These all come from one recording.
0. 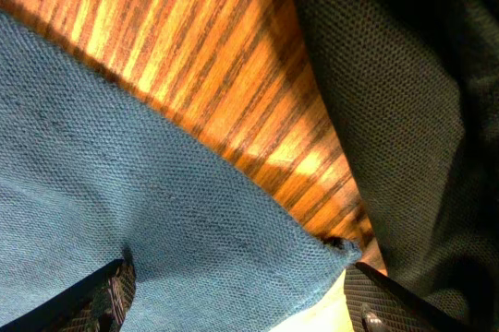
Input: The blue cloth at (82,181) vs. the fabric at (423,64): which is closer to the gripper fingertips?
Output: The blue cloth
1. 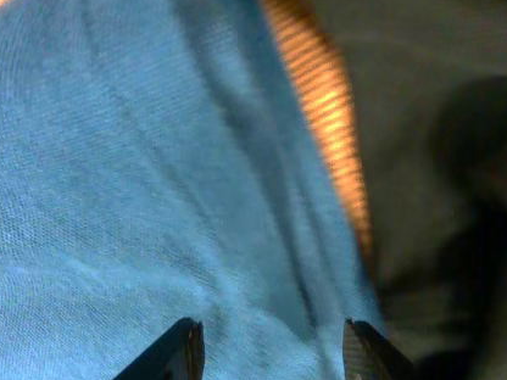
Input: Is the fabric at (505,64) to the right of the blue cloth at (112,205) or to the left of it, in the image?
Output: Right
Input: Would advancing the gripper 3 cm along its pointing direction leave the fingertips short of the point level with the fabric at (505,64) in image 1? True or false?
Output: False
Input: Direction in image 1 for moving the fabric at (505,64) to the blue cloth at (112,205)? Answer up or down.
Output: Down
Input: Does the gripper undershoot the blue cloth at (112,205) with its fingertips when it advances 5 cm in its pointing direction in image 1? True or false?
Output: False
